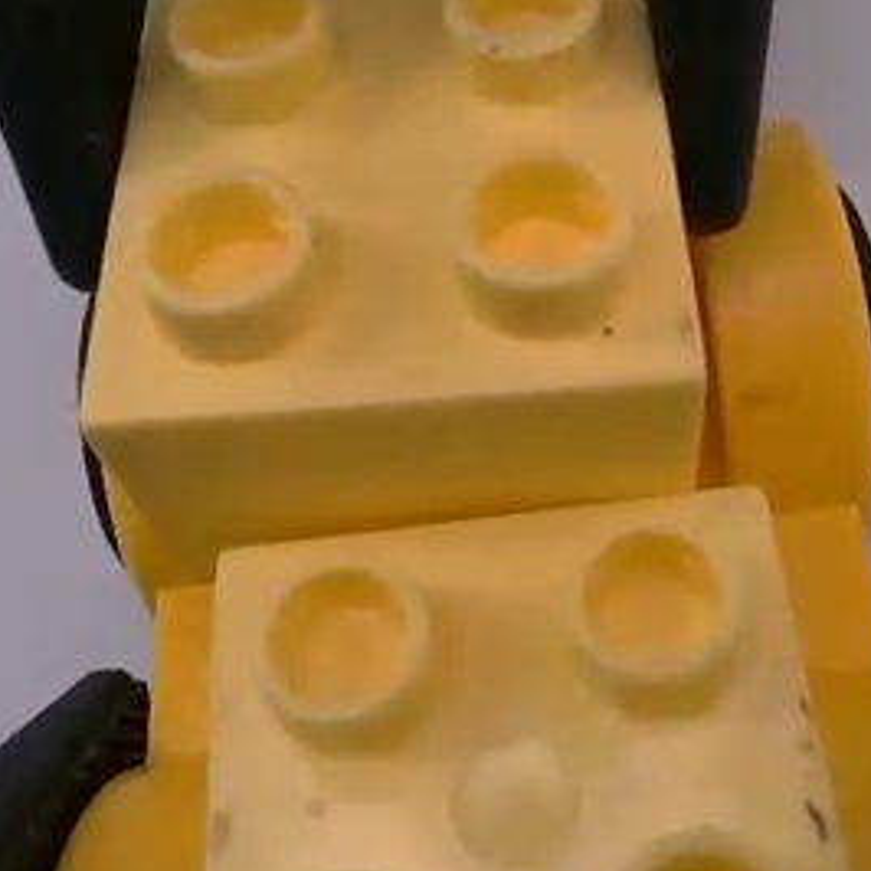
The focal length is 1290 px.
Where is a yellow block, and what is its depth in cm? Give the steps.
Pixel: (397, 299)
Opposite edges: (104, 278), (672, 180)
Size in pixels = √((672 - 104)² + (278 - 180)²) = 576 px
Real size ≈ 3.2 cm
Depth = focal length · real size / size in pixels = 1290 · 3.2 / 576 = 7.2 cm
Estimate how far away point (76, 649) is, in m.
0.110
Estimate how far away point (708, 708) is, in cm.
6.5
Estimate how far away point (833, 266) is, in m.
0.088
